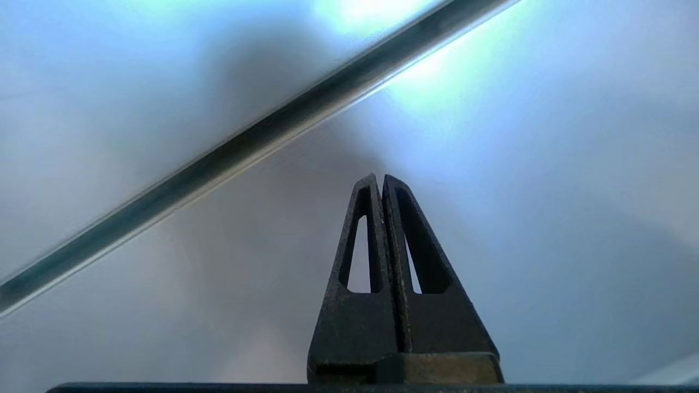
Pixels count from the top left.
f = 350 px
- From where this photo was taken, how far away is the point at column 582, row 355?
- About 27.0 cm.
